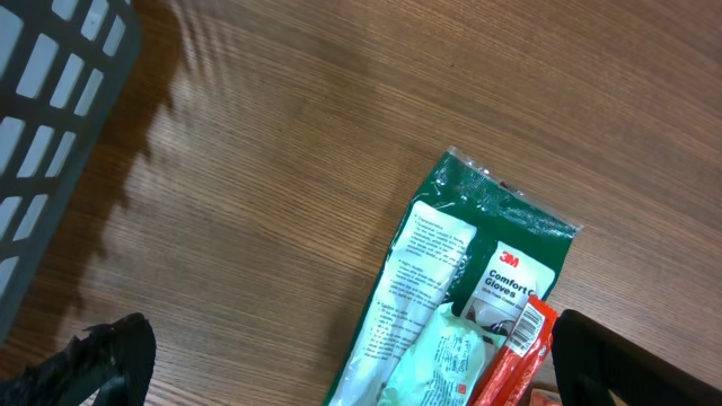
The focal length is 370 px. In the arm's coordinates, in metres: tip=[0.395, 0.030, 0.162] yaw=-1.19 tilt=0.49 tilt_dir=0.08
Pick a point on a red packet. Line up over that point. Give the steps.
Red packet: pixel (517, 361)
Where the gripper would land: (323, 250)
Gap right in the image ~ 0.124 m
Gap up in the image ~ -0.067 m
Image right, in the arm's axes = (cos(yaw), sin(yaw)) = (cos(-1.19), sin(-1.19)) = (0.372, -0.928)
Image up, in the arm's axes = (-sin(yaw), cos(yaw)) = (0.928, 0.372)
Move = gap right * image right + gap up * image up = 0.124 * (0.372, -0.928) + (-0.067) * (0.928, 0.372) = (-0.016, -0.140) m
Goal = tip + move = (0.395, 0.030) + (-0.016, -0.140) = (0.379, -0.110) m
Distance to move = sqrt((-0.016)**2 + (-0.140)**2) = 0.141 m
Lined up already (within 0.02 m)? 0.141 >= 0.02, so no
